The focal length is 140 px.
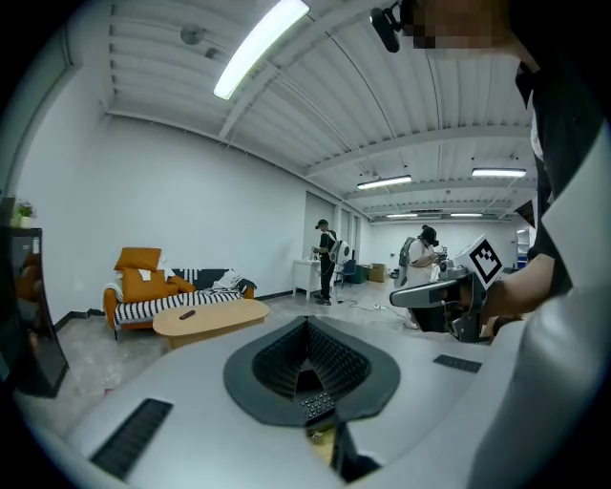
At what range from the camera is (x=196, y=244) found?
70.88 inches

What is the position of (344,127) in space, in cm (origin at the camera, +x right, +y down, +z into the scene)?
(59.5, -178.1, 173.4)

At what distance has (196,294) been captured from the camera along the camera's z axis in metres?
1.49

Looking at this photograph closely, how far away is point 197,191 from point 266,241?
1.44 meters

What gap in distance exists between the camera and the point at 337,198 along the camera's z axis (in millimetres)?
4486

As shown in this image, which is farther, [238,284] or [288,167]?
[288,167]

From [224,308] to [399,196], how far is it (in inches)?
202.10

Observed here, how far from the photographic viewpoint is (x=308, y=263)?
294.3 cm

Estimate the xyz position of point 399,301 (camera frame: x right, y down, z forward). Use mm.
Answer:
(150, 84, 196)

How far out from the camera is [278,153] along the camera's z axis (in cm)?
249.5

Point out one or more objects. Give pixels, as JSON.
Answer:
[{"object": "black remote", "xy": [319, 403]}]

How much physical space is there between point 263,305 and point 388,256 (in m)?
5.88

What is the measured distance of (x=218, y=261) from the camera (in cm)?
204.6

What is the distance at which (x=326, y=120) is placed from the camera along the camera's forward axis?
5.392ft

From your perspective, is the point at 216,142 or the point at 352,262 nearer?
the point at 216,142

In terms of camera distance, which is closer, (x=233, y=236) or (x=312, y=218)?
(x=233, y=236)

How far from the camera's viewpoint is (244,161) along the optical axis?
2.25m

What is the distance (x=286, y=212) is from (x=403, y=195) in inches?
143.04
